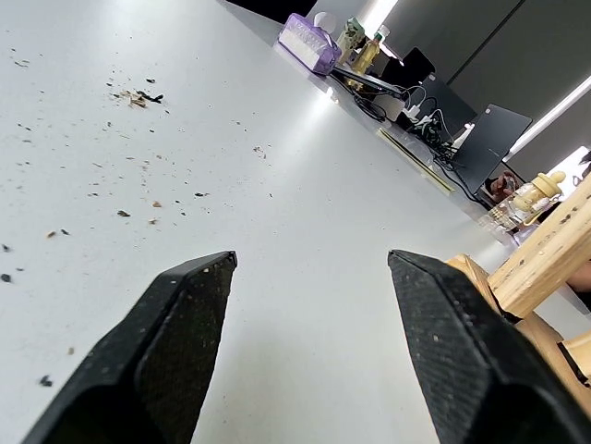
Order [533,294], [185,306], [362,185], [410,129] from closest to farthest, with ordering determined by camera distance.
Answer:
[185,306], [533,294], [362,185], [410,129]

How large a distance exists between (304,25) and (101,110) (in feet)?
1.754

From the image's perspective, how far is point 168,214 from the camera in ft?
0.384

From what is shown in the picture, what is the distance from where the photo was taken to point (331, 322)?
13.0 centimetres

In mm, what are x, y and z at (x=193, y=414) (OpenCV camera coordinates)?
(-27, 43, 69)

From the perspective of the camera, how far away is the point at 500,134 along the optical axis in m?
0.836

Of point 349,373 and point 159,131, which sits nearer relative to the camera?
point 349,373

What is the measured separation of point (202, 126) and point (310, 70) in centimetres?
47.6

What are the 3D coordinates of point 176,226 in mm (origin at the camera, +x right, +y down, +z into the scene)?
(-53, -6, 115)

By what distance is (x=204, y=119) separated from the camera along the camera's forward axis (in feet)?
0.590

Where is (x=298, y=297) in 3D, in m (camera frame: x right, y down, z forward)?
(-0.003, 0.026, 0.128)

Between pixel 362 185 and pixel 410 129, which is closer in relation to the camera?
pixel 362 185

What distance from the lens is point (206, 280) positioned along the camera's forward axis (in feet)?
0.256

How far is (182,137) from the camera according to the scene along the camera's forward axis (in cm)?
15.5

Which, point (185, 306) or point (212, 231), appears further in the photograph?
point (212, 231)

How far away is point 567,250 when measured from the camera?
17.0 cm

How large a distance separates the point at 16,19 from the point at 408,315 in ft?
0.751

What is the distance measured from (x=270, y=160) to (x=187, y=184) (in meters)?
0.076

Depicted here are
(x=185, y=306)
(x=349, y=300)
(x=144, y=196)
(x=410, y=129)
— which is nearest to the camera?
(x=185, y=306)

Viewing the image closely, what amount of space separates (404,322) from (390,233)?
0.152 metres

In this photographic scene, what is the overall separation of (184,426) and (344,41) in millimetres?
1305

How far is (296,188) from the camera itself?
0.194 m

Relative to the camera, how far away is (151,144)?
0.453ft
